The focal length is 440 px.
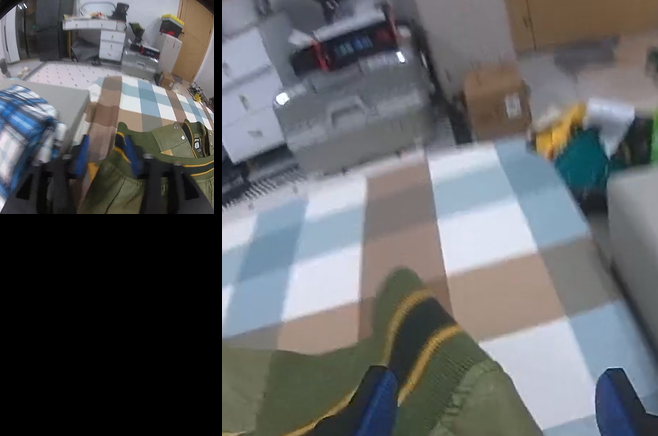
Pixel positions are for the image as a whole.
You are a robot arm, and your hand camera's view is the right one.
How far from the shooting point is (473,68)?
4.640 feet

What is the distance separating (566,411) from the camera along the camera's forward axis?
0.624 ft

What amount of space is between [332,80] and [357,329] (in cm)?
110.7

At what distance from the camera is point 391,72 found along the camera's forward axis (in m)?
1.228

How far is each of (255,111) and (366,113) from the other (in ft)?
1.678

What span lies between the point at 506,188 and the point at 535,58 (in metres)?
1.648

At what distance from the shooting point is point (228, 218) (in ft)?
4.765

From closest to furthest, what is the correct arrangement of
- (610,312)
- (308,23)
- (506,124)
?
1. (610,312)
2. (506,124)
3. (308,23)

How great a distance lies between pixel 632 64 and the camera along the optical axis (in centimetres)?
154.2

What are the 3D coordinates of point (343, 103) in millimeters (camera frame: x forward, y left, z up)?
(1269, 295, 342)

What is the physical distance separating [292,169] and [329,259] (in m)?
1.316

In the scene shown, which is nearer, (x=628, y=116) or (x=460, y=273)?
(x=460, y=273)

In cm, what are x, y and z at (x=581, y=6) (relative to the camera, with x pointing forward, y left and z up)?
(174.5, -59.9, 97.1)

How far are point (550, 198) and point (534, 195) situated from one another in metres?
0.013

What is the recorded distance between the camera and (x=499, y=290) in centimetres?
26.3

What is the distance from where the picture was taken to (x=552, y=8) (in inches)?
69.21

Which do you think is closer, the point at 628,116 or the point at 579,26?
the point at 628,116

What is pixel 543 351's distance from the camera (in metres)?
0.221

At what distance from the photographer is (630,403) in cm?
8.5

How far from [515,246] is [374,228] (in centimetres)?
11.9

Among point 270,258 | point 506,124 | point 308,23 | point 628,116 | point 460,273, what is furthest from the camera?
point 308,23

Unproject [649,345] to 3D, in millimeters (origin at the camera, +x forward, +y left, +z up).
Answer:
(202, -108, -65)

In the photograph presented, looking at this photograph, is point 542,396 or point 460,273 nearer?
point 542,396
